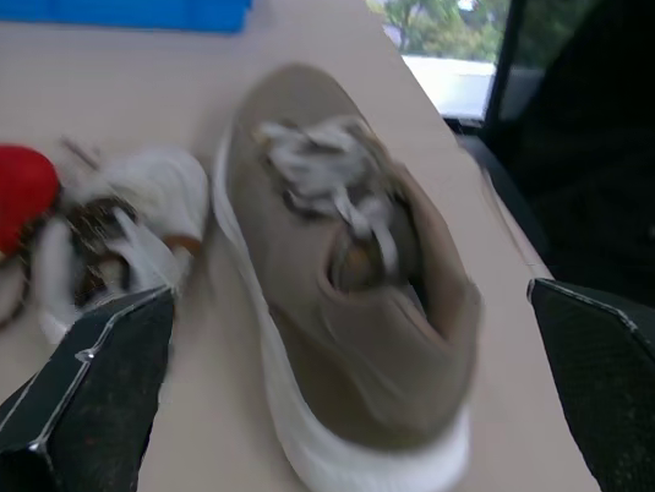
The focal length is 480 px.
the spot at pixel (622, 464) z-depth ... 0.07m
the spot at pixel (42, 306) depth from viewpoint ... 0.18m
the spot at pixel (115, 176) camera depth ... 0.24m
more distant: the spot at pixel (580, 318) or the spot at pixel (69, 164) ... The spot at pixel (69, 164)
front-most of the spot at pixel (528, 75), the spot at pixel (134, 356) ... The spot at pixel (134, 356)
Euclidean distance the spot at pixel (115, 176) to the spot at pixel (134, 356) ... 0.19m
